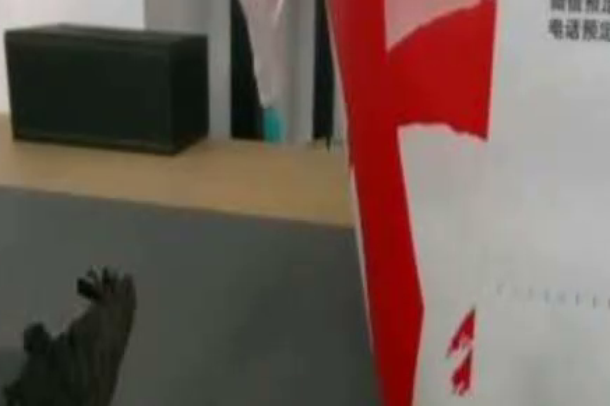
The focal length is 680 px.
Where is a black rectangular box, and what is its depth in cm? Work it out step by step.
Location: (105, 87)
Endpoints: (8, 80), (207, 96)
Apparent span = √((207 − 8)² + (96 − 80)²) = 200 px
Actual span ≈ 22.5 cm
Distance = focal length × actual span ÷ apparent span = 680 × 22.5 ÷ 200 = 76.5 cm
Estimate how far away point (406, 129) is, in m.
0.23
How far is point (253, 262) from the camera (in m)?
0.53
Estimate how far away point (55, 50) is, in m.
0.77
